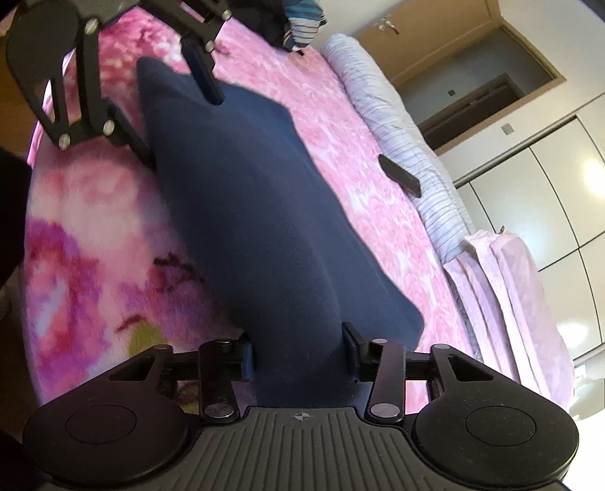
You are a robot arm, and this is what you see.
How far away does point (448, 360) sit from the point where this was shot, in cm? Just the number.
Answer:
7.8
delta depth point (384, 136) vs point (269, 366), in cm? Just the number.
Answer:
62.4
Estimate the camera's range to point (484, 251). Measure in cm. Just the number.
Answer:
64.0
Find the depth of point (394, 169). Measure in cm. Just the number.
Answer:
67.5
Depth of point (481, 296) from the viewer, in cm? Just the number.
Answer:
63.9
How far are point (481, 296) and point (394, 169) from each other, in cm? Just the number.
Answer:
41.8
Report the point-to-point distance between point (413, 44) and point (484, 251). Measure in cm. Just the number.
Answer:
202.8
